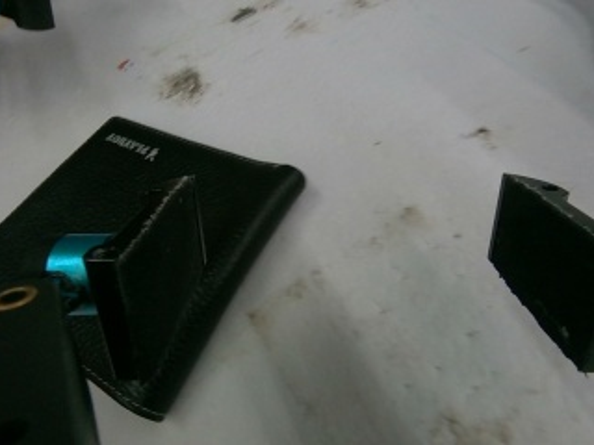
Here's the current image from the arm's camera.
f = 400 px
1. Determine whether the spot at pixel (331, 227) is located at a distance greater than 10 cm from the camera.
Yes
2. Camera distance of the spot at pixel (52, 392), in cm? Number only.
5.1
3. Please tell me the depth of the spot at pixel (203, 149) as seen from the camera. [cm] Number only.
17.5
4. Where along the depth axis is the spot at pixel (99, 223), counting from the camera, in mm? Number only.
165
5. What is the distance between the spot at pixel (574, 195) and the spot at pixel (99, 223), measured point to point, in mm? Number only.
182
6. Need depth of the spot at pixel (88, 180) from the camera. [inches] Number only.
7.1
